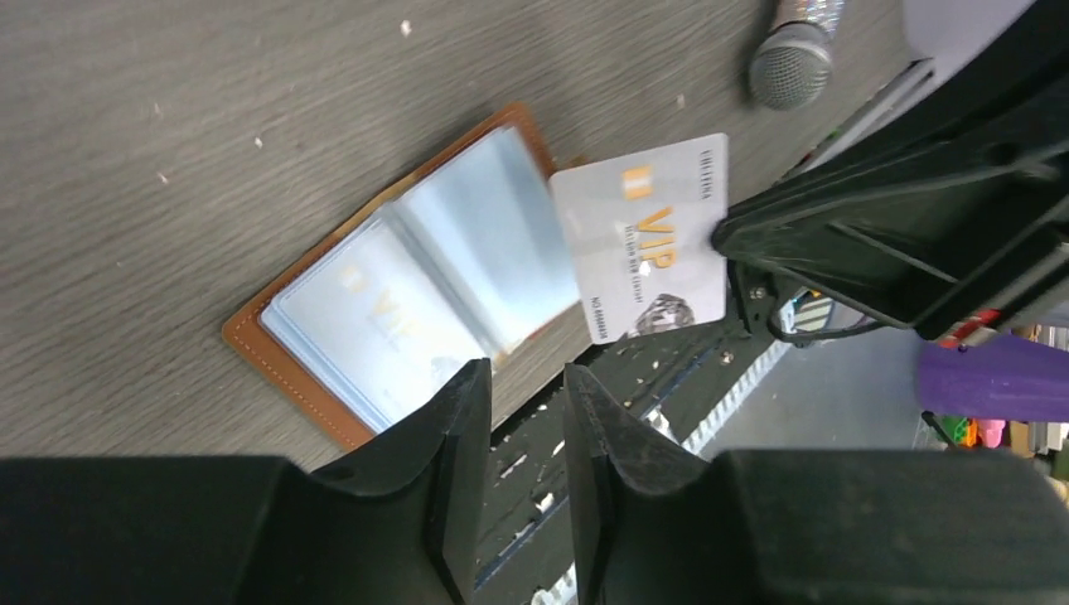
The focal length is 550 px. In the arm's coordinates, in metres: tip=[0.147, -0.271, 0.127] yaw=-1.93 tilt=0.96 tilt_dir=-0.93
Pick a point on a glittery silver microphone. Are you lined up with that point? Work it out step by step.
Glittery silver microphone: at (792, 59)
Spot straight below the gripper: (376, 326)
Gap right in the image ≈ 0.265 m
Gap up in the image ≈ 0.153 m
Image right, in the arm's axes = (cos(yaw), sin(yaw)) = (cos(-1.93), sin(-1.93)) = (-0.352, -0.936)
Image up, in the arm's axes = (-sin(yaw), cos(yaw)) = (0.936, -0.352)
Move = gap right * image right + gap up * image up = 0.265 * (-0.352, -0.936) + 0.153 * (0.936, -0.352) = (0.050, -0.302) m
Goal = tip + move = (0.147, -0.271) + (0.050, -0.302) = (0.197, -0.573) m
Distance to move = sqrt(0.050^2 + (-0.302)^2) = 0.306 m
Lined up (within 0.02 m)? 0.306 >= 0.02, so no
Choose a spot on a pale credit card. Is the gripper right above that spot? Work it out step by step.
Pale credit card: at (639, 202)
Spot straight below the gripper: (376, 326)
Gap right in the image ≈ 0.051 m
Gap up in the image ≈ 0.048 m
Image right, in the arm's axes = (cos(yaw), sin(yaw)) = (cos(-1.93), sin(-1.93)) = (-0.352, -0.936)
Image up, in the arm's axes = (-sin(yaw), cos(yaw)) = (0.936, -0.352)
Move = gap right * image right + gap up * image up = 0.051 * (-0.352, -0.936) + 0.048 * (0.936, -0.352) = (0.027, -0.065) m
Goal = tip + move = (0.147, -0.271) + (0.027, -0.065) = (0.174, -0.336) m
Distance to move = sqrt(0.027^2 + (-0.065)^2) = 0.070 m
Lined up (within 0.02 m)? 0.070 >= 0.02, so no
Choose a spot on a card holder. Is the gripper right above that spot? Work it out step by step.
Card holder: at (309, 390)
Spot straight below the gripper: (376, 326)
Gap right in the image ≈ -0.027 m
Gap up in the image ≈ -0.024 m
Image right, in the arm's axes = (cos(yaw), sin(yaw)) = (cos(-1.93), sin(-1.93)) = (-0.352, -0.936)
Image up, in the arm's axes = (-sin(yaw), cos(yaw)) = (0.936, -0.352)
Move = gap right * image right + gap up * image up = -0.027 * (-0.352, -0.936) + (-0.024) * (0.936, -0.352) = (-0.013, 0.034) m
Goal = tip + move = (0.147, -0.271) + (-0.013, 0.034) = (0.134, -0.237) m
Distance to move = sqrt((-0.013)^2 + 0.034^2) = 0.036 m
Lined up (within 0.02 m)? 0.036 >= 0.02, so no
